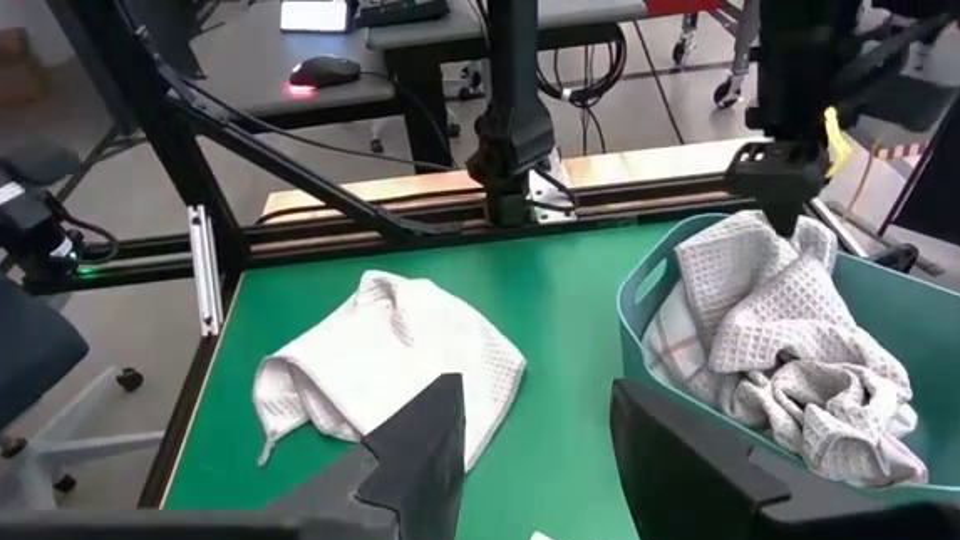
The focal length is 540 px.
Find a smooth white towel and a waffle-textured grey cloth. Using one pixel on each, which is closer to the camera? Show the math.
Smooth white towel: pixel (404, 334), depth ≈ 56.5 cm
Waffle-textured grey cloth: pixel (800, 376), depth ≈ 40.0 cm
Depths: 40.0 < 56.5
Closer: waffle-textured grey cloth
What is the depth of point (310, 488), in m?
0.063
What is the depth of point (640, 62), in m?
3.097
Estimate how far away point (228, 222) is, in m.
0.671
